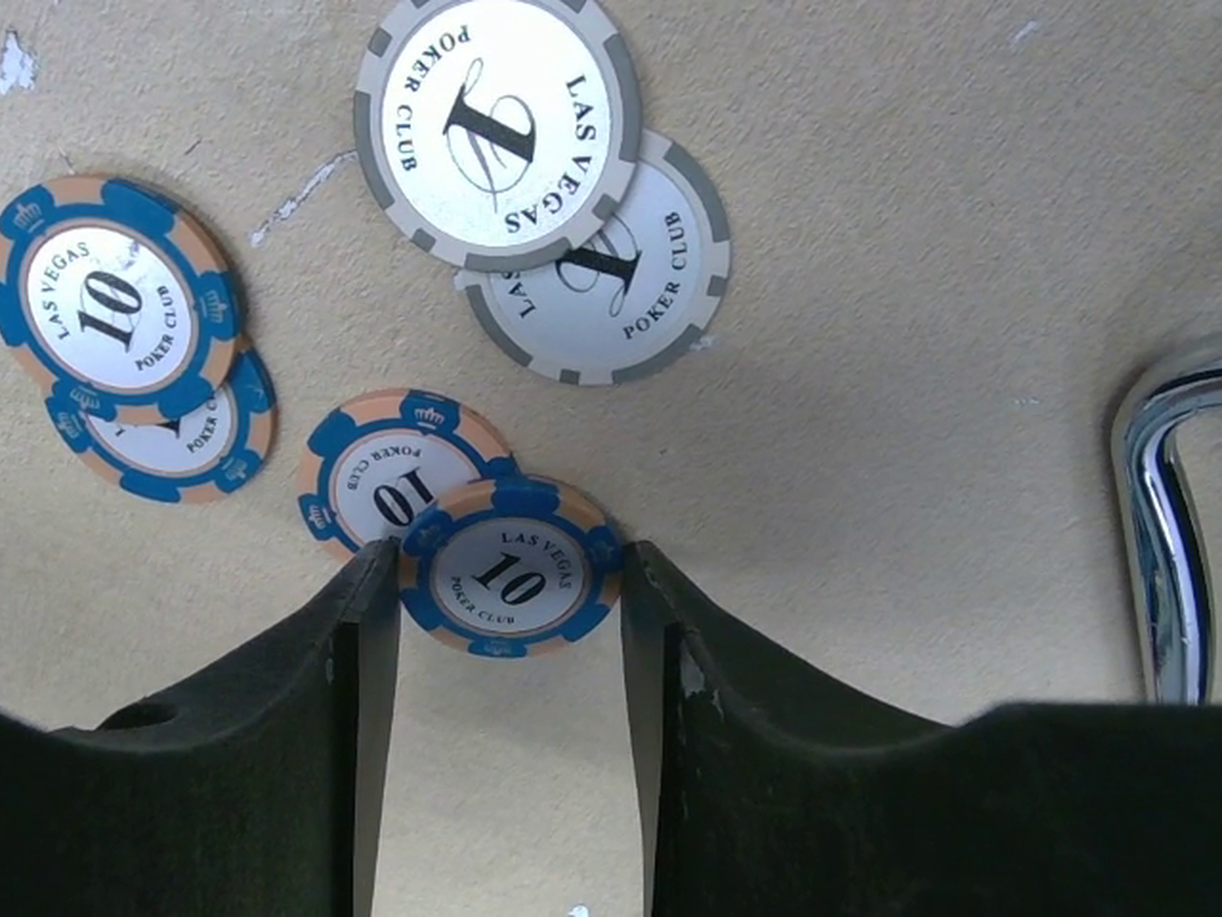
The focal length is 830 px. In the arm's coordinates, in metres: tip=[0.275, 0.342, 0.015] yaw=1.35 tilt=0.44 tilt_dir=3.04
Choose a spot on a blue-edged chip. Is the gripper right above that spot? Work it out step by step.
Blue-edged chip: pixel (508, 562)
Where the gripper would land: (512, 556)
Error right in the picture ~ -0.001 m
Error up in the picture ~ 0.000 m
Picture right, in the arm's axes = (cos(yaw), sin(yaw)) = (cos(1.35), sin(1.35)) = (0.219, 0.976)
Picture up, in the arm's axes = (-sin(yaw), cos(yaw)) = (-0.976, 0.219)
Move = error right * picture right + error up * picture up = -0.001 * (0.219, 0.976) + 0.000 * (-0.976, 0.219) = (0.000, -0.001) m
Goal = tip + move = (0.275, 0.342) + (0.000, -0.001) = (0.275, 0.341) m
Length of the move = sqrt(0.000**2 + (-0.001)**2) = 0.001 m
Lined up (within 0.02 m)? 0.001 < 0.02, so yes
